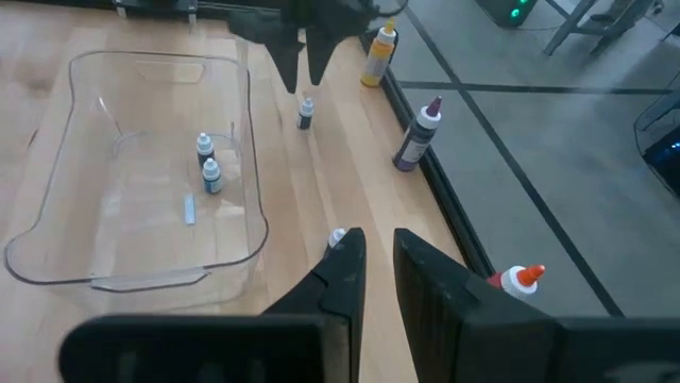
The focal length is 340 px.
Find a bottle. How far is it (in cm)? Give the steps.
Pixel: (423, 126)
Opposite edges: (408, 127), (432, 139)
Apparent span = √((432 − 408)² + (139 − 127)²) = 27 px
Actual span ≈ 3.5 cm
Distance = focal length × actual span / apparent span = 340 × 3.5 / 27 = 44.1 cm
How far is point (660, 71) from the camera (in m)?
3.124
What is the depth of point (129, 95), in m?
0.447
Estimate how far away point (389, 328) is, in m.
0.360
